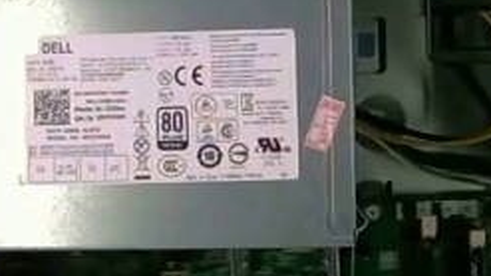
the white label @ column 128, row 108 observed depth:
0.222 m
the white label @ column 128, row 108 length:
0.075 m
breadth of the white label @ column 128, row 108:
0.041 m
